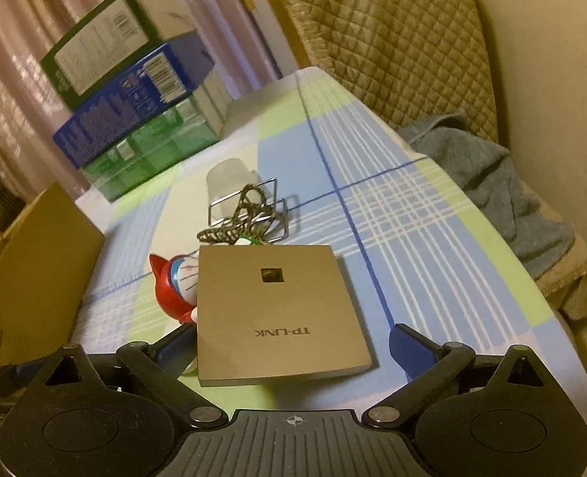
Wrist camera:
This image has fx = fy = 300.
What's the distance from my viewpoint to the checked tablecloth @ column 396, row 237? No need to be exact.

21 cm

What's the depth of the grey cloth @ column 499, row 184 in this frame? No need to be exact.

49 cm

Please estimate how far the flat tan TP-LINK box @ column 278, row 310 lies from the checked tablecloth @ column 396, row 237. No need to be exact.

11 cm

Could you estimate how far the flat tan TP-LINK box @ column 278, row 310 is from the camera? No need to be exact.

14 cm

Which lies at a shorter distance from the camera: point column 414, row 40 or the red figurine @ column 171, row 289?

The red figurine @ column 171, row 289

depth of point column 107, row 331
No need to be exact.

27 cm

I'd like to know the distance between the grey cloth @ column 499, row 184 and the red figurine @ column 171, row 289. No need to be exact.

59 cm

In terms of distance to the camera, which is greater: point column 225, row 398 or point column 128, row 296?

Point column 128, row 296

